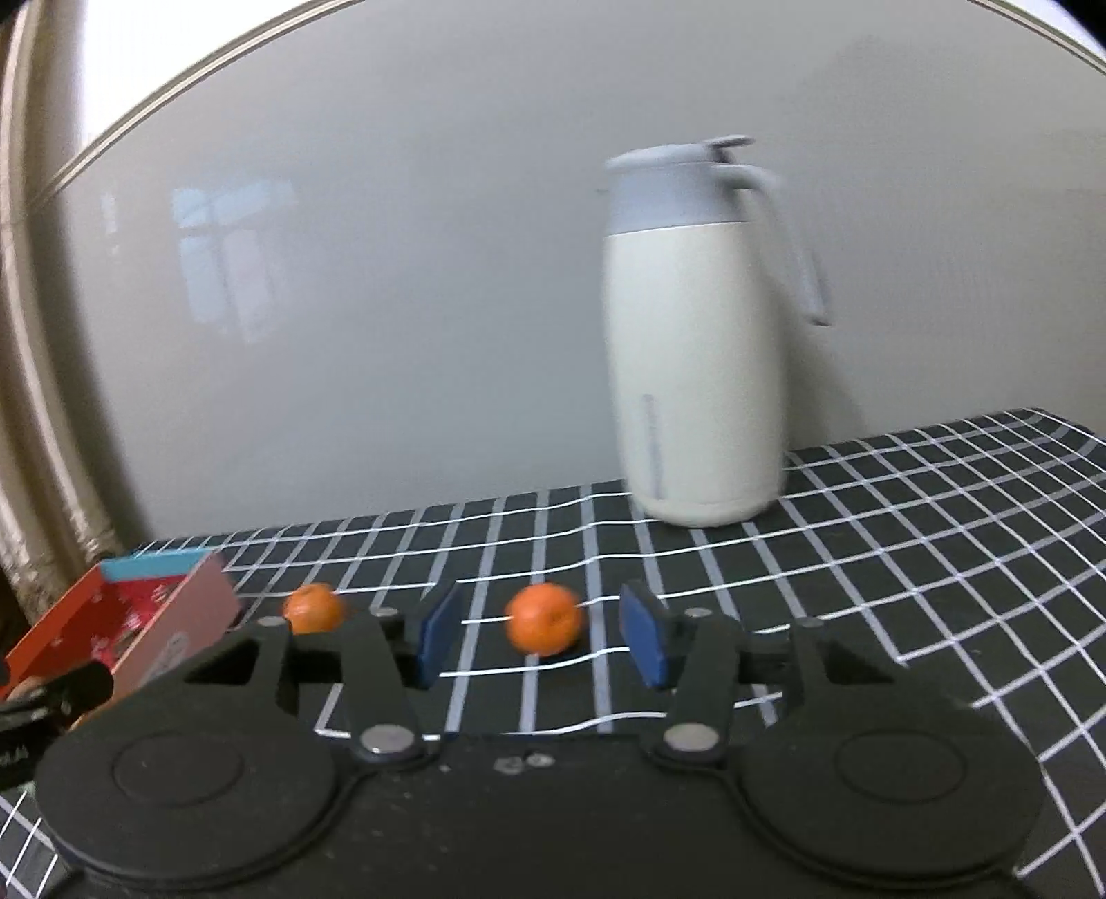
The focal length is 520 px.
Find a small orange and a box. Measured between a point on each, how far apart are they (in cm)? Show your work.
Small orange: pixel (543, 613), depth ≈ 25.9 cm
Box: pixel (139, 613), depth ≈ 35.5 cm
Difference in the image plane ≈ 37.7 cm
Depth difference = 35.5 - 25.9 = 9.6 cm
Straight-line distance = √(difference in the image plane² + depth difference²) = √(37.7² + 9.6²) = 38.9 cm
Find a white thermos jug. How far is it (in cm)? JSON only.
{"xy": [692, 341], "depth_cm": 30.6}
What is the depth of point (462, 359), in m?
0.458
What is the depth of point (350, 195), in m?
0.405
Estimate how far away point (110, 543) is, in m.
0.523
